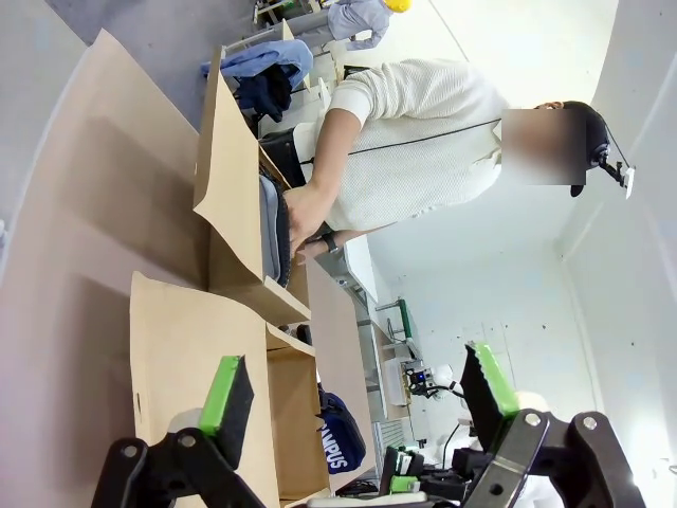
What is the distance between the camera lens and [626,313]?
2852 mm

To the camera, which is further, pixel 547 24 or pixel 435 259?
pixel 435 259

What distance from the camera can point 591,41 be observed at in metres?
2.323

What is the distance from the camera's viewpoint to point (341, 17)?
233.3 centimetres

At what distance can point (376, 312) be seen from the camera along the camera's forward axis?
254.7 cm

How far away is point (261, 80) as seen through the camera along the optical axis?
6.798ft

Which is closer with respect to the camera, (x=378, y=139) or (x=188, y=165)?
(x=188, y=165)

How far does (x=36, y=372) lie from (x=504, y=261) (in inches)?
176.23

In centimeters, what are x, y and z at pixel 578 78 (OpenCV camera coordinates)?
(209.9, -158.1, 263.2)

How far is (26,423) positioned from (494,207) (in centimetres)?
387.9

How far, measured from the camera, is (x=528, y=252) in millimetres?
4123

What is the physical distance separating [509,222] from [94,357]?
4022 mm

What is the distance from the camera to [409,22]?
248.0cm

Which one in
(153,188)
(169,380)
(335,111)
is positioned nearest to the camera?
(169,380)

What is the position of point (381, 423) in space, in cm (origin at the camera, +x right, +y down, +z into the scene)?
(24.9, 94.7, 207.0)

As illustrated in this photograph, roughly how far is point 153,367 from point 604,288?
4077mm

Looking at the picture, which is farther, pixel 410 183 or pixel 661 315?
pixel 661 315

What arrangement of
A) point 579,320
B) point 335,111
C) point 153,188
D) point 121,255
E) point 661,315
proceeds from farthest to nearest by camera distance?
1. point 579,320
2. point 661,315
3. point 335,111
4. point 153,188
5. point 121,255

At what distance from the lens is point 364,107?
0.793 metres

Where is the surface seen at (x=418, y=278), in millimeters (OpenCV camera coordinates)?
(921, 221, 4347)

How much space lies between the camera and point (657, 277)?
239.3 centimetres

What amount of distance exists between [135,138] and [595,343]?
4.377 metres

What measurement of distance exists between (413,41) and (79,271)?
2.980 m
